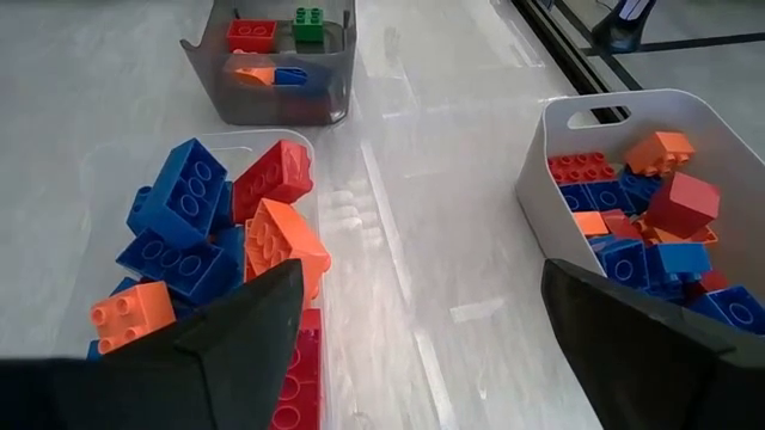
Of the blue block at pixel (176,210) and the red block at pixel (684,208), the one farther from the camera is the red block.
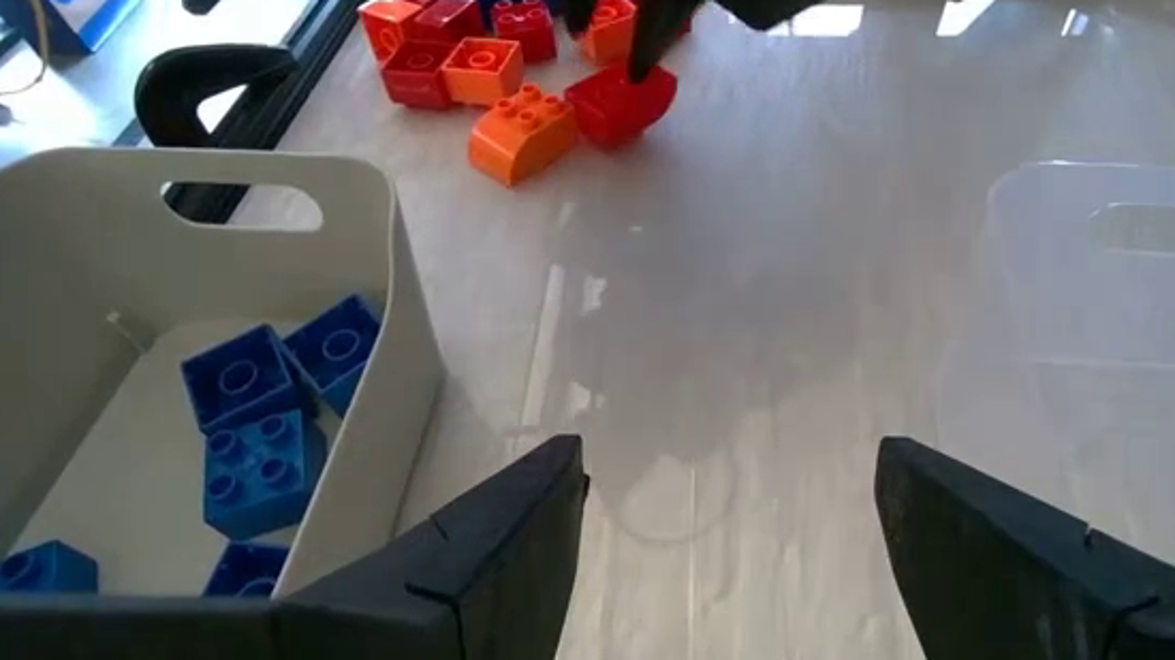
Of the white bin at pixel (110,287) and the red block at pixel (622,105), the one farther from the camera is the red block.
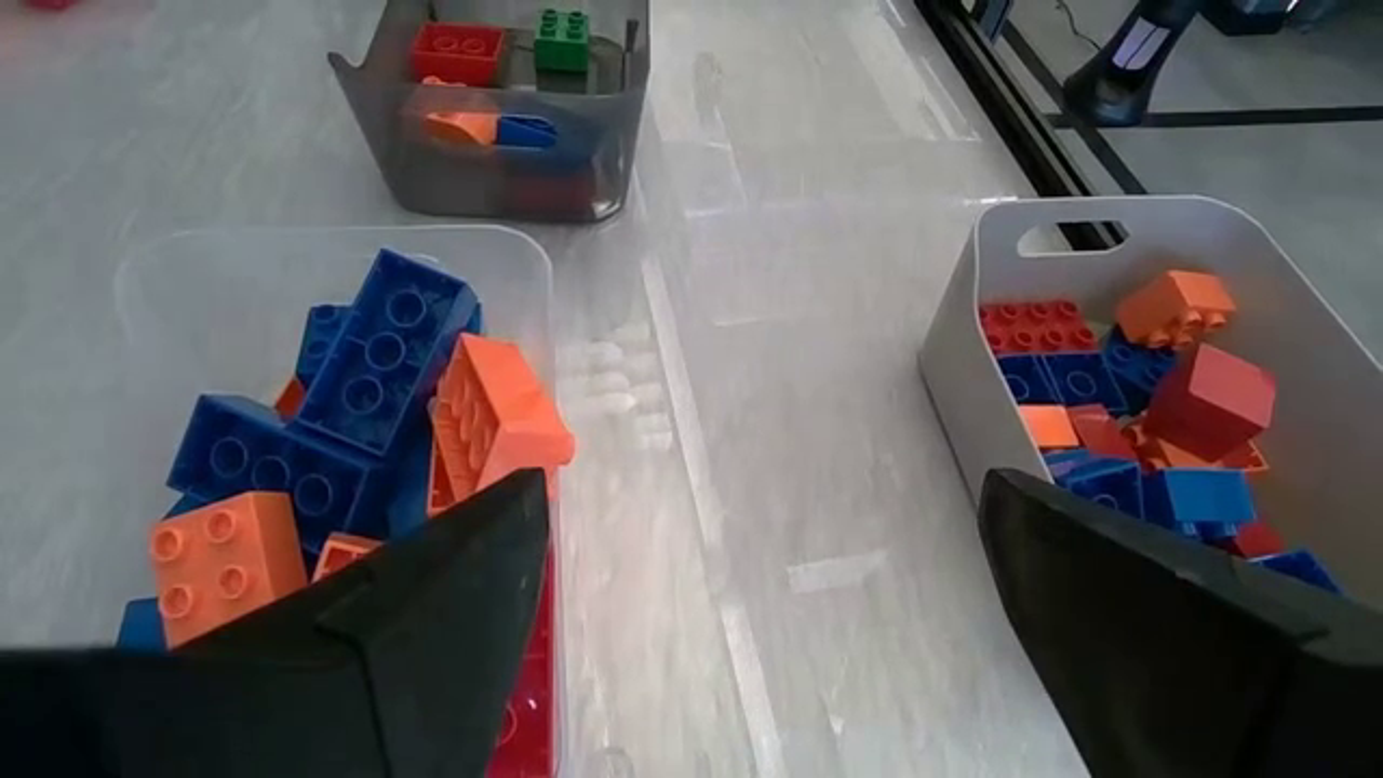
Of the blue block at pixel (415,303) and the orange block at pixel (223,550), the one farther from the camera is the blue block.
